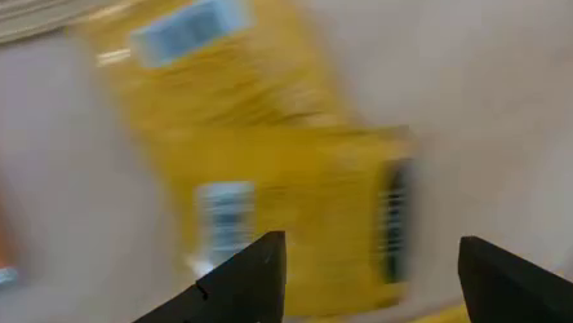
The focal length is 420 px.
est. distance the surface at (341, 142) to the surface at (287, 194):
24 millimetres.
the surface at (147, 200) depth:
143 millimetres.
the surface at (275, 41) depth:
135 millimetres.
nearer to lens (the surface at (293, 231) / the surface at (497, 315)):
The surface at (497, 315).
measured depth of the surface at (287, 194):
136 millimetres.
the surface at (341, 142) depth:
135 millimetres.
